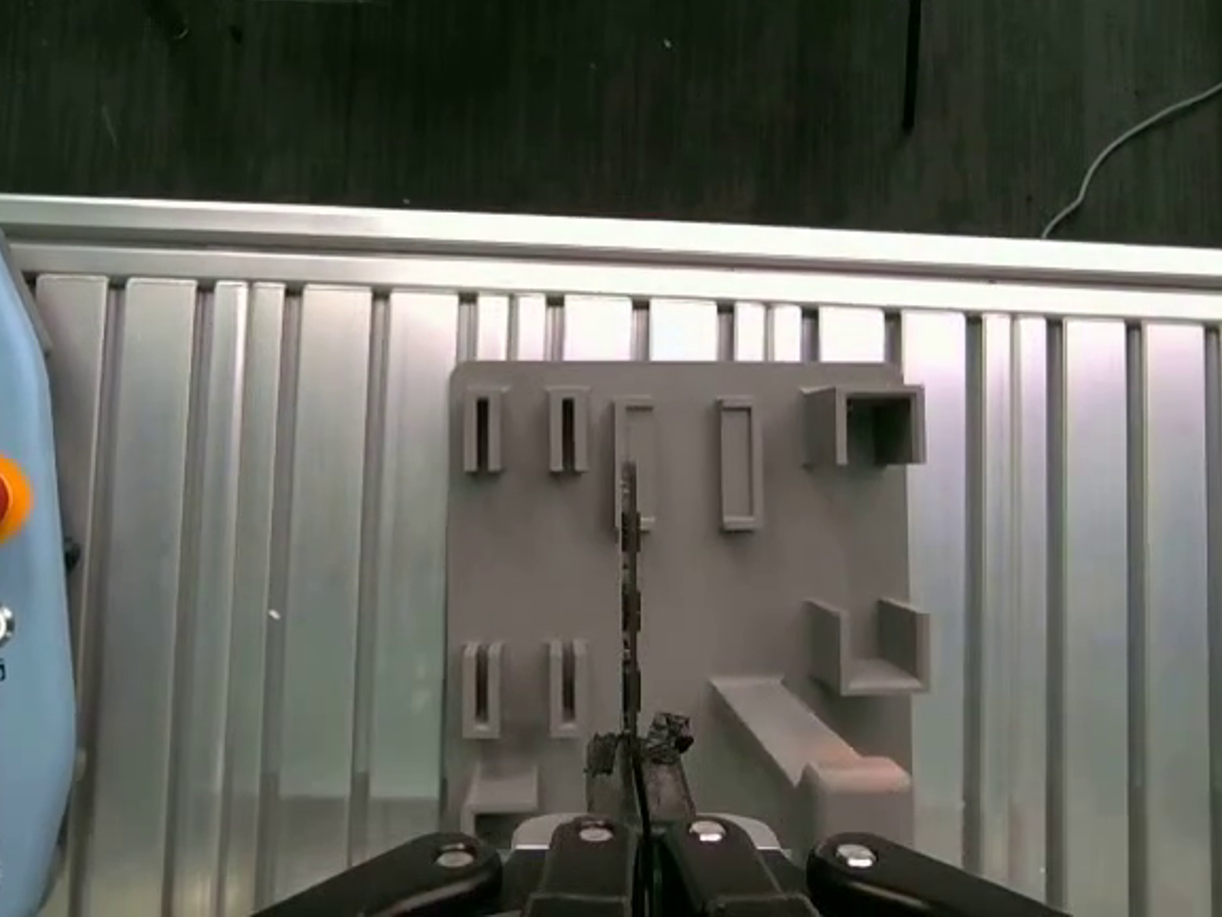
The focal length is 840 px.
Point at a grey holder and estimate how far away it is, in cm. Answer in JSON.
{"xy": [786, 639], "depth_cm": 37.3}
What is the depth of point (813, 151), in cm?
120.0
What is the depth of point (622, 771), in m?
0.155
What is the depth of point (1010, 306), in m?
0.394
